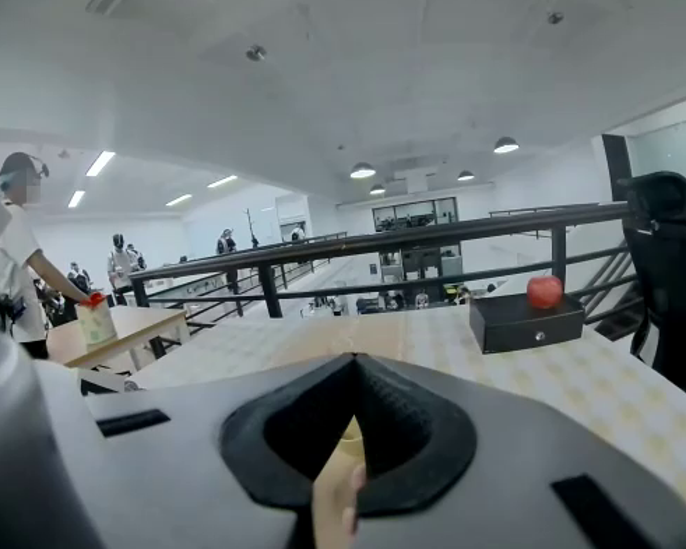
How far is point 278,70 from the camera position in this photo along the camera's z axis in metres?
2.140

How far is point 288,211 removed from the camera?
17.964 ft

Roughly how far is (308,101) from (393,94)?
4.996 ft

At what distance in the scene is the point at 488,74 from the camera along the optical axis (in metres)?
2.125

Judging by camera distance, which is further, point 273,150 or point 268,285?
point 273,150

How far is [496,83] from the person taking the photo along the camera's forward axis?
88.82 inches

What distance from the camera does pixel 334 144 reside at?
14.328 ft

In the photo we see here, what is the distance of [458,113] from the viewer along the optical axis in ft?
10.786

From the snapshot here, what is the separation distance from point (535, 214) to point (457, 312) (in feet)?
1.937

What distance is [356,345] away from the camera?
54.2 cm

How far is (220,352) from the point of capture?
588 mm

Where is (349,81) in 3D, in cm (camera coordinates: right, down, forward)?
(7.0, -304.9, 255.5)

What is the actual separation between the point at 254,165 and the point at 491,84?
4.406 meters

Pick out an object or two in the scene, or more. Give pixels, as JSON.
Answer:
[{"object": "side table", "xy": [116, 331]}, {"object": "person", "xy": [21, 245]}]

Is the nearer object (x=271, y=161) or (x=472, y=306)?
(x=472, y=306)

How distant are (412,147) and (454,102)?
5.907 ft

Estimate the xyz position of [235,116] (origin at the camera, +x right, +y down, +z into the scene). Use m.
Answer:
(-1.548, -2.154, 2.305)

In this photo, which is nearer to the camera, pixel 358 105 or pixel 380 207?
pixel 358 105
